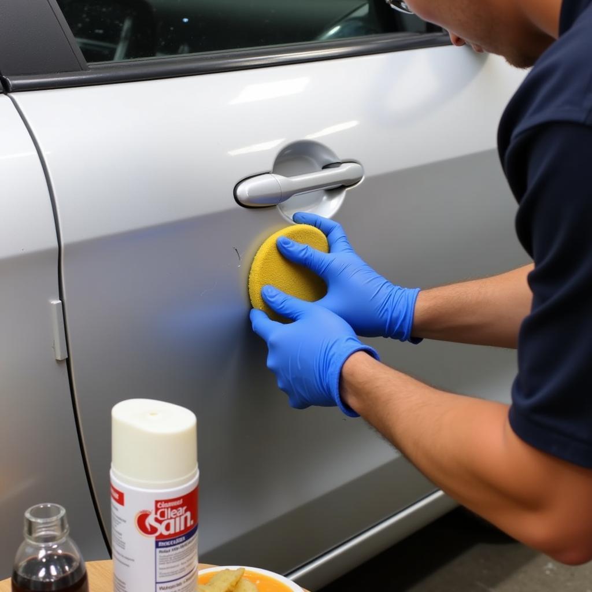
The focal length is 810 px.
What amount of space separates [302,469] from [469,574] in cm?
78

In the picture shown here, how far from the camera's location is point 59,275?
3.16 feet

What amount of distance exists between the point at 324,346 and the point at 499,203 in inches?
23.4

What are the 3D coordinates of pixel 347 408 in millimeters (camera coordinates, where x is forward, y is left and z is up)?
(1146, -73, -159)

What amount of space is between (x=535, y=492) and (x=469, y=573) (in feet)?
3.92

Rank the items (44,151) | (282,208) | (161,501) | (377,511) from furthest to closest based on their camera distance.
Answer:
(377,511), (282,208), (44,151), (161,501)

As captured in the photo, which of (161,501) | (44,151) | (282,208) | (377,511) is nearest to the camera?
(161,501)

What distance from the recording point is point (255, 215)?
1.15 metres

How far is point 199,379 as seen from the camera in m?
1.14

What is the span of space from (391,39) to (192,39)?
37 centimetres

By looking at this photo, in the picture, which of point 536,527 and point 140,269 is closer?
point 536,527

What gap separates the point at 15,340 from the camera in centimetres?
94

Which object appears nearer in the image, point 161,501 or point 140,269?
point 161,501

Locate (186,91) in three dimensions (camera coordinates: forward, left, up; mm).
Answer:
(1138, 154, 288)

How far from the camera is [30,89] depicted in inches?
40.8

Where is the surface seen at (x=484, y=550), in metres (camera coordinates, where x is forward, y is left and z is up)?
(2.01, -0.47, -0.63)

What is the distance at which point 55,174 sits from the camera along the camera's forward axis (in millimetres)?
966

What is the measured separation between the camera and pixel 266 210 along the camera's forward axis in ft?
3.84

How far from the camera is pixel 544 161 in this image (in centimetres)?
75

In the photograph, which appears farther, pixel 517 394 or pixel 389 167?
pixel 389 167

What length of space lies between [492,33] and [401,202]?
38 cm

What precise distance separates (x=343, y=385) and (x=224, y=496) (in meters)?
0.28

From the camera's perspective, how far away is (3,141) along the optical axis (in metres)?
0.95
